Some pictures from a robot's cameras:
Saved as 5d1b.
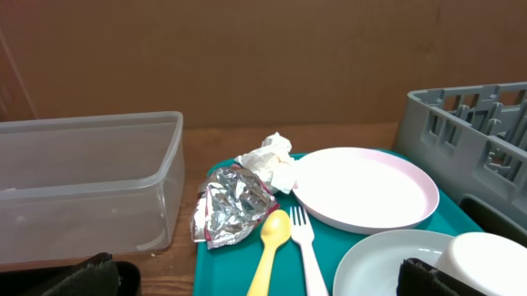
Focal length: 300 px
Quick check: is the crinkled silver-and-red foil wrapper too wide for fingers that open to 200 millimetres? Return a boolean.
false

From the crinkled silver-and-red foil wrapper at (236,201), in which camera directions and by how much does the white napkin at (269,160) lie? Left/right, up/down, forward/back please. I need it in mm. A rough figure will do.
37 right; 45 up; 56 forward

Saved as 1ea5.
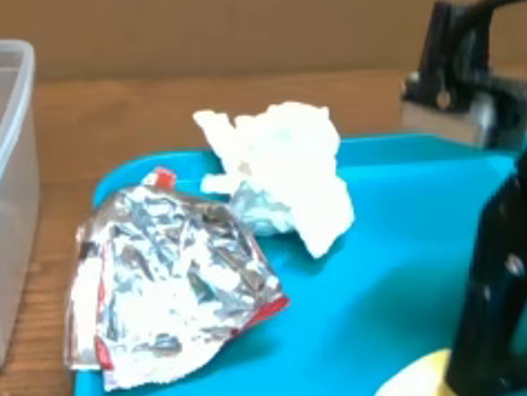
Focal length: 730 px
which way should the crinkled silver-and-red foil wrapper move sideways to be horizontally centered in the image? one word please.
right

